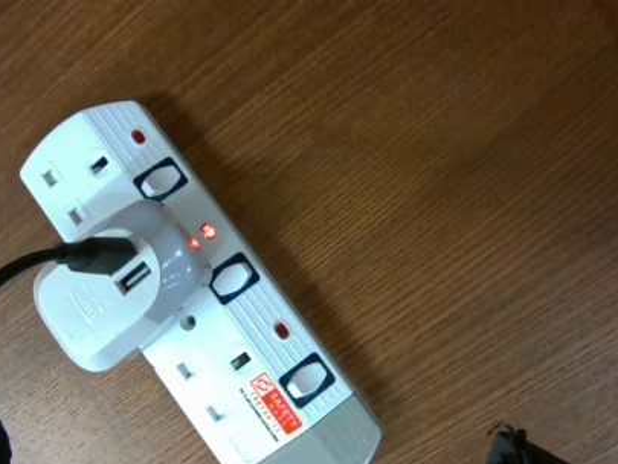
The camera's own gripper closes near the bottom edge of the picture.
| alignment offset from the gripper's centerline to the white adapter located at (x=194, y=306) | left 0.024 m, down 0.032 m |
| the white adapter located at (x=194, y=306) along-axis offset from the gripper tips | 0.119 m |
